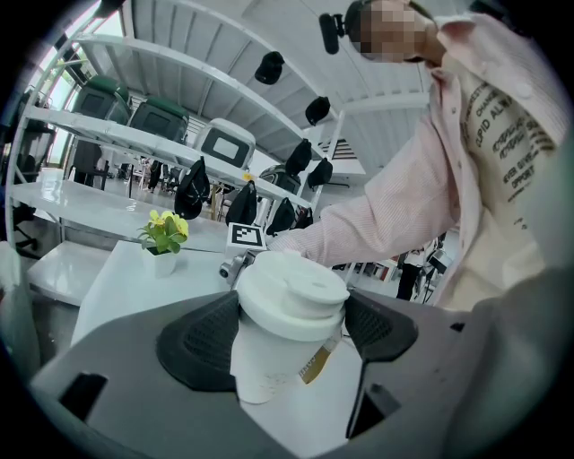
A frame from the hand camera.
the spot at x=235, y=221 or the spot at x=322, y=106 nearer camera ... The spot at x=235, y=221
the spot at x=355, y=180 depth (from camera) ... 411 cm
the spot at x=234, y=125 distance from viewpoint ... 61 cm
the spot at x=324, y=236 depth estimate ... 26 cm
real distance the spot at x=375, y=151 to the spot at x=322, y=106 ... 254 cm
